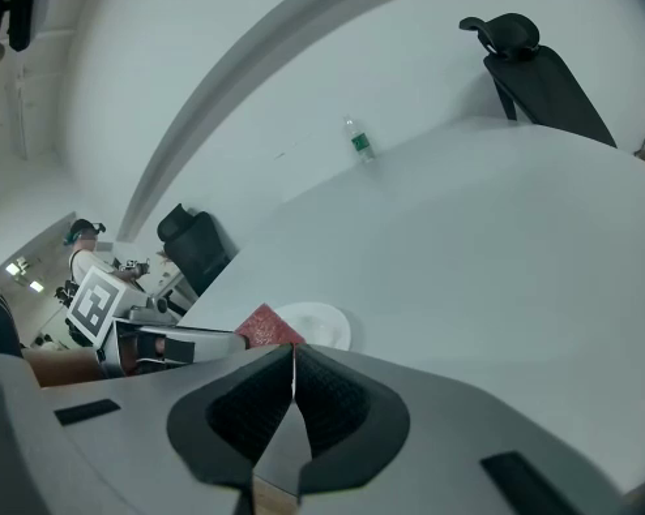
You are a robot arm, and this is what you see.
Query: the depth at the surface at (x=349, y=128)?
(A) 346 centimeters
(B) 208 centimeters
(C) 125 centimeters
(D) 75 centimeters
Result: (D)
Query: Where along the depth axis is the plate at (x=321, y=321), counting from the camera?
(A) 43 centimeters
(B) 21 centimeters
Result: (B)
Query: If I'm looking through this camera, how far away is the meat at (x=265, y=329)?
(A) 19 centimeters
(B) 29 centimeters
Result: (A)
